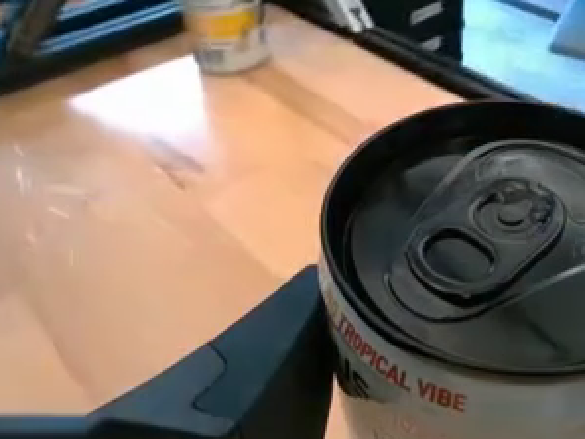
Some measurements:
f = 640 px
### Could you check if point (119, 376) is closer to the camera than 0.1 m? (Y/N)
N

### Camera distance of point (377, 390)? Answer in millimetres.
The depth is 85 mm.

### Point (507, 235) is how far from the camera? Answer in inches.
Around 3.5 in.

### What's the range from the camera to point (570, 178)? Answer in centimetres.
It's about 9.4 cm away.

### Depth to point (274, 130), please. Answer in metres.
The depth is 0.418 m.

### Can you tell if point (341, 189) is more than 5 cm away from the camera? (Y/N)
Y

